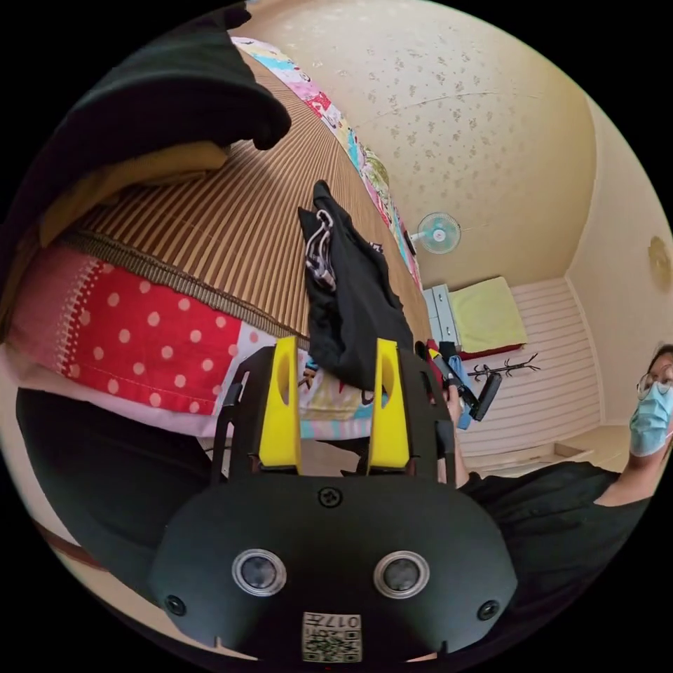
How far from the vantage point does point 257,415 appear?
2.91 inches

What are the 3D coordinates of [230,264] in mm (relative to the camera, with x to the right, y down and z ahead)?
(-101, -74, 163)

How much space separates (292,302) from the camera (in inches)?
9.01

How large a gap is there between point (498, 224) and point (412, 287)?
1.670 meters

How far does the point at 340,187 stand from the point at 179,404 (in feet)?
2.052

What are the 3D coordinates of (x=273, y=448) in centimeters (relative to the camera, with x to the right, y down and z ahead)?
(-2.3, 3.8, 6.4)

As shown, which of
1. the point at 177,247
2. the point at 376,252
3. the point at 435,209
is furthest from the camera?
the point at 435,209

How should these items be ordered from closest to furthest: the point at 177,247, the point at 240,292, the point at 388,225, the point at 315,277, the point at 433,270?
the point at 177,247 < the point at 240,292 < the point at 315,277 < the point at 388,225 < the point at 433,270

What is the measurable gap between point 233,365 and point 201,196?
175mm

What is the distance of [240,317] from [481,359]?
3107 millimetres

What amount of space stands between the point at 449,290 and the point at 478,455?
247.7 cm

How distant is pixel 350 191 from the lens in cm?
55.0

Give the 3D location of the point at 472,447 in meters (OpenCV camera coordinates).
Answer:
(1.919, 1.492, 2.203)

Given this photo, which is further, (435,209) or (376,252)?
(435,209)

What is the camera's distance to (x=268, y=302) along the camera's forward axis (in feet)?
0.644

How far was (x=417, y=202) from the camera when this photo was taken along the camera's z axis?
1540 millimetres

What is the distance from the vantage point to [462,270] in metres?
2.298

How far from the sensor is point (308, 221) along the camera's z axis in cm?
27.1

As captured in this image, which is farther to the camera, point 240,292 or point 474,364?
point 474,364

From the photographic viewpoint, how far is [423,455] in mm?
62

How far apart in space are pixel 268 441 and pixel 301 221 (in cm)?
30.6

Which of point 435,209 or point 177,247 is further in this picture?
point 435,209

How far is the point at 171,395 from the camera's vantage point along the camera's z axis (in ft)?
0.387
